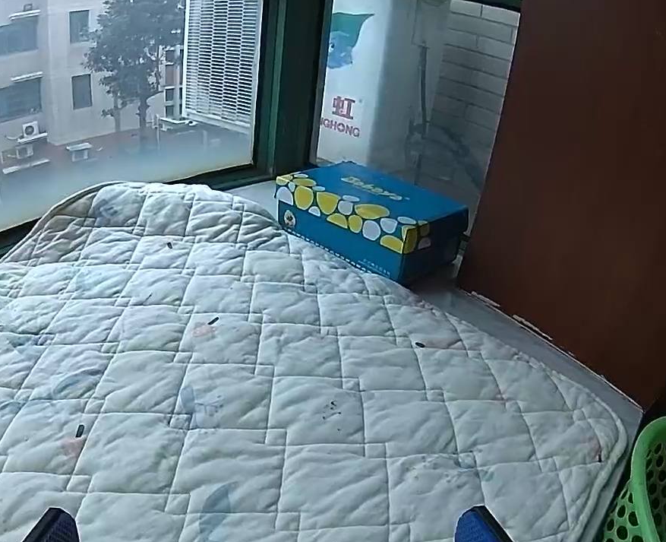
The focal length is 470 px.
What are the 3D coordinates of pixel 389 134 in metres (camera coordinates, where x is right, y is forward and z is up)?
(0.142, 1.100, 0.334)

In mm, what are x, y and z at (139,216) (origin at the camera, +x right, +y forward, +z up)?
(-268, 623, 87)

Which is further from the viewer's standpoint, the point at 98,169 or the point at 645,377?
the point at 98,169

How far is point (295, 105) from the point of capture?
86.0 centimetres

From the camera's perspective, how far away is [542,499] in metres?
0.318

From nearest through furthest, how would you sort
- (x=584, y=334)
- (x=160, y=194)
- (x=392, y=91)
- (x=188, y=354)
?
(x=188, y=354), (x=584, y=334), (x=160, y=194), (x=392, y=91)

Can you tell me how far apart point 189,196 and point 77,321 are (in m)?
0.285

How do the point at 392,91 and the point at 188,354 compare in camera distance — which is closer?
the point at 188,354

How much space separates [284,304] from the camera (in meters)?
0.502

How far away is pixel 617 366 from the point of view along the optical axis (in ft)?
1.543

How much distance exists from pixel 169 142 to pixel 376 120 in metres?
0.491

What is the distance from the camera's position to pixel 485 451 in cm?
35.9

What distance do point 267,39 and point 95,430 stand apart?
0.733m

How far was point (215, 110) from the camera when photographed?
80.3 centimetres

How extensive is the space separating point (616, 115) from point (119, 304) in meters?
0.572

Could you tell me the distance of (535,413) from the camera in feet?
1.351

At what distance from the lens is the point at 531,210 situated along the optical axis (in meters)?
0.512

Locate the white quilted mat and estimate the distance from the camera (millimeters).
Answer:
(187, 441), 326 millimeters
